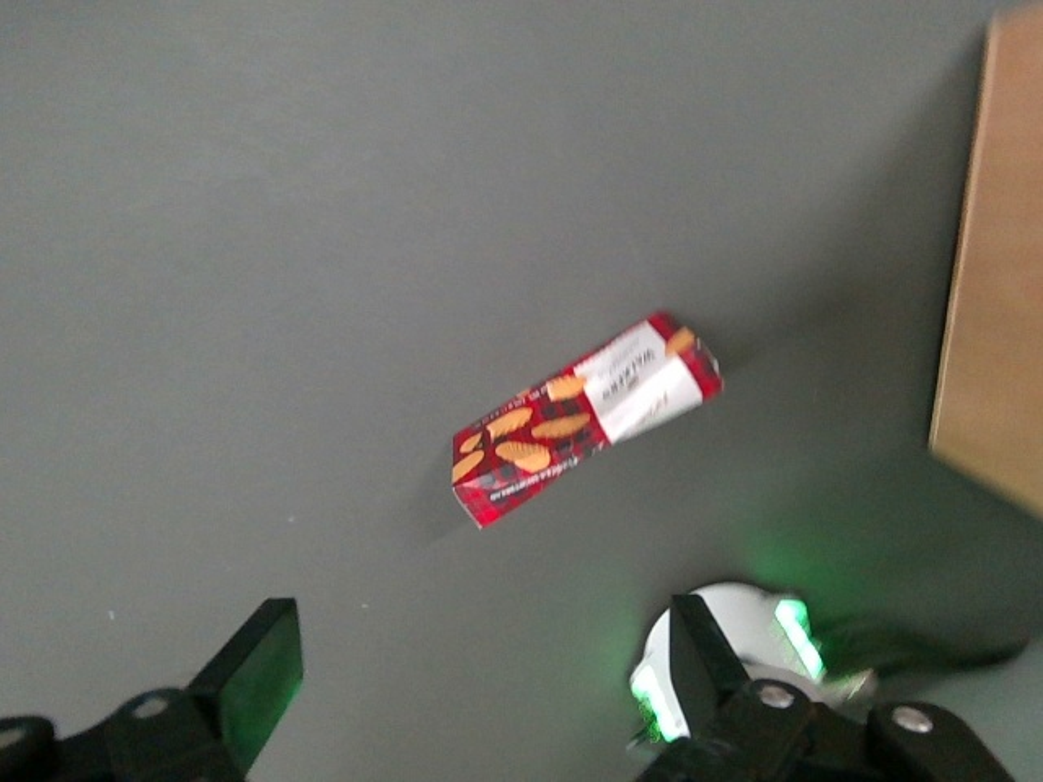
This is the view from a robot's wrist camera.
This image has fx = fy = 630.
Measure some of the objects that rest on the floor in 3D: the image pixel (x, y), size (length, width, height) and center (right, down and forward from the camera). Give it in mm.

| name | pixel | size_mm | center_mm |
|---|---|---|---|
| red almond snack box | [655, 370] | [205, 43, 119] | [41, 13, 493] |

